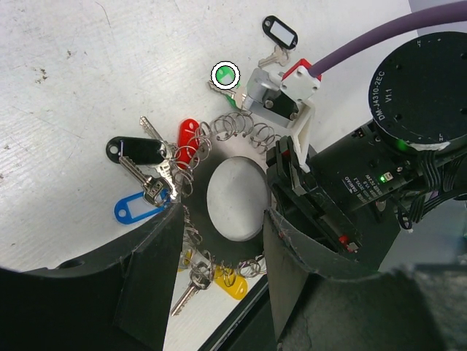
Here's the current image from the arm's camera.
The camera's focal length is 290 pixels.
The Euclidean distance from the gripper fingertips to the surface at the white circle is 7.4 in.
